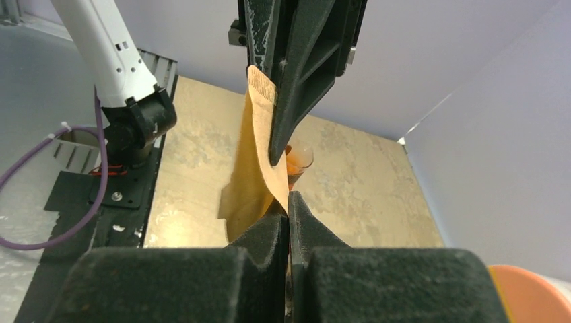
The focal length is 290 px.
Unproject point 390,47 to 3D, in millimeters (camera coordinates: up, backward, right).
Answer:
(292, -714, 243)

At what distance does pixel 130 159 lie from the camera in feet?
1.526

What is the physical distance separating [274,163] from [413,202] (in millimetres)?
766

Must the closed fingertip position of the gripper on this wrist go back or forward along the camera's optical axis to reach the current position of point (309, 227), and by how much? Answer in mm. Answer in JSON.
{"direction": "back", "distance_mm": 54}

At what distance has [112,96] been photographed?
1.222ft

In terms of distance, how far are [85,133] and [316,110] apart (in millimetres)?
567

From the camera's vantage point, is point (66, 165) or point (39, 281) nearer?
point (39, 281)

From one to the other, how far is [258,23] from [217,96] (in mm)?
596

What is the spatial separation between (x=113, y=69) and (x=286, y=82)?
0.322m

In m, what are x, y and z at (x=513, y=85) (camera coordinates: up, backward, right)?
(0.197, -0.700, 0.539)

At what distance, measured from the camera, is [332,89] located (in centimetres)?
79.8

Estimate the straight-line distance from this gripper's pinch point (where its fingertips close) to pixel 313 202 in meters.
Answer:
0.494

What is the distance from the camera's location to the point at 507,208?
0.661 meters

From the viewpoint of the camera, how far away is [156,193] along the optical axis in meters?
0.491

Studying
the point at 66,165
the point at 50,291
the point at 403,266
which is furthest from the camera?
the point at 66,165

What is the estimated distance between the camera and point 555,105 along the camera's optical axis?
61.7cm

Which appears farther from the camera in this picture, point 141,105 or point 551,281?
point 551,281

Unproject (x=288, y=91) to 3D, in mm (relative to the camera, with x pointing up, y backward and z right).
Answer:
(33, -129, -1)

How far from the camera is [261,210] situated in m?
0.127

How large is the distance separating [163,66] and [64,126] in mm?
264

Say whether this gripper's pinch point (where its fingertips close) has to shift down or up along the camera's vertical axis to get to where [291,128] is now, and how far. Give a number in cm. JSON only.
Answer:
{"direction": "up", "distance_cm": 3.3}

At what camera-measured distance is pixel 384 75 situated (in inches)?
30.59

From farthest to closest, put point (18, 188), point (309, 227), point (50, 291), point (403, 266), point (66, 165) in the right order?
1. point (66, 165)
2. point (18, 188)
3. point (50, 291)
4. point (309, 227)
5. point (403, 266)

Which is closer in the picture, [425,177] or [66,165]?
[66,165]

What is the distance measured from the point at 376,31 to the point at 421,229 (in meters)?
0.502

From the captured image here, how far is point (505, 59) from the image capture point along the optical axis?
2.396 feet

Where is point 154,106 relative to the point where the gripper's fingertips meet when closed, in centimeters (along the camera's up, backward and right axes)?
(9.8, -25.6, -18.9)
